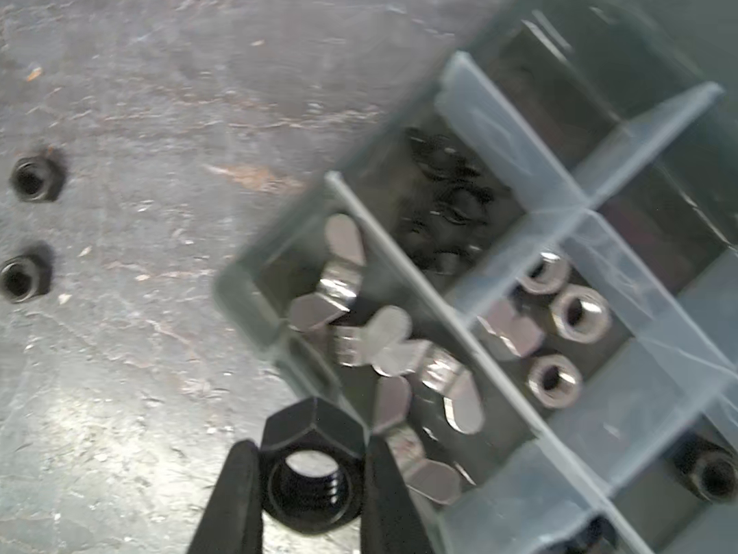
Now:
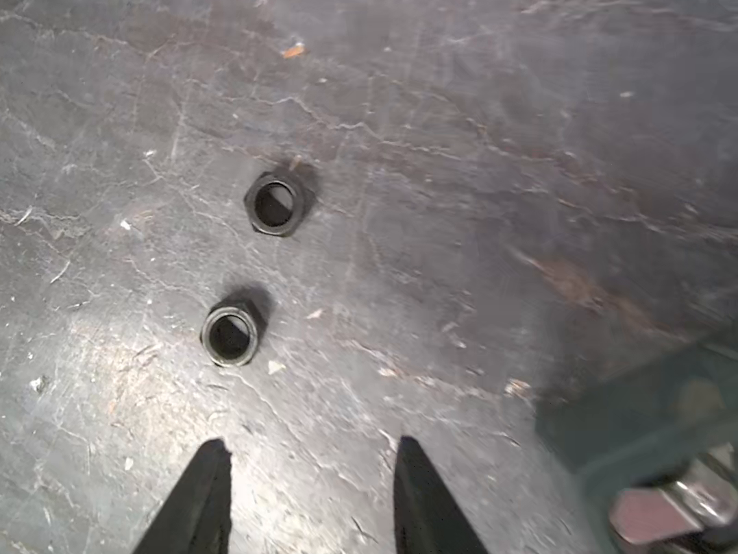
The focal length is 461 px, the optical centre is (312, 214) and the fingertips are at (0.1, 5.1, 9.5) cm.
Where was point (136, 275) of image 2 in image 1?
out of view
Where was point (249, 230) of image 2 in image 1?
[24, 204]
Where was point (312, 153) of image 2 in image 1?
[60, 140]
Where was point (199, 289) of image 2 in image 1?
[0, 258]
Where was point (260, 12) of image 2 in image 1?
[6, 55]
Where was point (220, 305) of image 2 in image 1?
[9, 260]
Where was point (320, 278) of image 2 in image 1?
[83, 225]
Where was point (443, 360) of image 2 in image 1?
[178, 256]
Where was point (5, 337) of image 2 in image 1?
out of view
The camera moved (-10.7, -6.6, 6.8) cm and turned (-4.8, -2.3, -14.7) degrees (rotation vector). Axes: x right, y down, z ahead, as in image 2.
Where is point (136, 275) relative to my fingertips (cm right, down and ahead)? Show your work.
Same point in image 1: out of view, so can't triangulate
Depth ≈ 17.9 cm
Right of the camera ≈ -6.9 cm
Down from the camera ≈ 2.2 cm
From the fingertips = (right, down, depth) − fingertips = (-6.9, 2.2, 17.9) − (0.1, 5.1, 9.5) = (-7.0, -2.9, 8.4) cm
Between the fingers? no
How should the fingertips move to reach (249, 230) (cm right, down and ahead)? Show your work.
Same point in image 1: (24, 204)
Lens distortion: small
Without the rotation = (24, 204) rotated by (4.8, 2.3, 14.7) degrees = (62, 97)
Disparity in x = 62 − 249 = -187 px
Pixels from centre = 62 − 312 = -250 px
Depth = (focal length × move right − pixels from centre × move ahead) ÷ disparity = (461 × (-10.7) − (-250) × 6.8) ÷ (-187) = (-4932.7 − (-1700)) ÷ (-187) = -3232.7 ÷ (-187) = 17.3 cm
Right of the camera = (x − centre x) × depth ÷ focal length = (249 − 312) × 17.3 ÷ 461 = -2.4 cm
Down from the camera = (y − centre y) × depth ÷ focal length = (230 − 214) × 17.3 ÷ 461 = 0.6 cm
From the fingertips = (right, down, depth) − fingertips = (-2.4, 0.6, 17.3) − (0.1, 5.1, 9.5) = (-2.5, -4.5, 7.8) cm
Between the fingers? no
